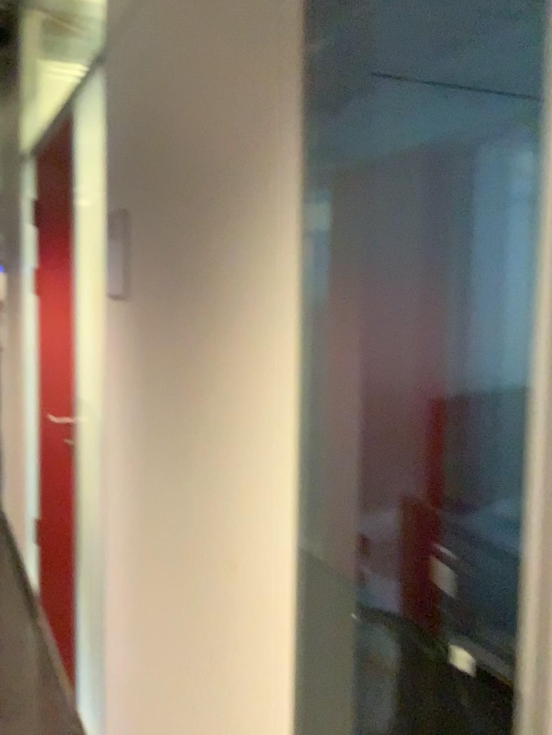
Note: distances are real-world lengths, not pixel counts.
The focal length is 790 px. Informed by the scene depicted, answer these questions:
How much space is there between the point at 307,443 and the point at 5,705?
2419mm

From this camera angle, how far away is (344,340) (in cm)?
104

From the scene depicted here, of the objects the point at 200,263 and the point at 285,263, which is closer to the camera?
the point at 285,263

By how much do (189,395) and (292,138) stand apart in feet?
2.13

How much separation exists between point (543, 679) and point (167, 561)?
3.95ft

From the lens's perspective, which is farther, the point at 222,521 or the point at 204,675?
the point at 204,675

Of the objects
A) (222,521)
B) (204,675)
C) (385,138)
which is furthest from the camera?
(204,675)

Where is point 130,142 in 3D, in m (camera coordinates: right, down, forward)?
(-0.38, -0.58, 2.05)

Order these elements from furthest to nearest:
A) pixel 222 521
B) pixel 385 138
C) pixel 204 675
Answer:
pixel 204 675
pixel 222 521
pixel 385 138

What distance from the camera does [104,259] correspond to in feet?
8.04

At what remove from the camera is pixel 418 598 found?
3.72 ft

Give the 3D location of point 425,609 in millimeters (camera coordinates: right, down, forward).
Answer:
(212, 344, 1130)

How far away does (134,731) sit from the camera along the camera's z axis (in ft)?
6.79

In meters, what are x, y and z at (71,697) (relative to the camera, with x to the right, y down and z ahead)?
(-0.77, 1.25, 3.00)

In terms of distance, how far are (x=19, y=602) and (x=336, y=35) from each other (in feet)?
11.7

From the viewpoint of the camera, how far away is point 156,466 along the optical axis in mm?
1834

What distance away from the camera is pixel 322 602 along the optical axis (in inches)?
42.9

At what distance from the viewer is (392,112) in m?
1.06

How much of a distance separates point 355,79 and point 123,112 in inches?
48.1

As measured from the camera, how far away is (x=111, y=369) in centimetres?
226

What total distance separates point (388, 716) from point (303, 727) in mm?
121

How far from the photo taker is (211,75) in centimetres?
144
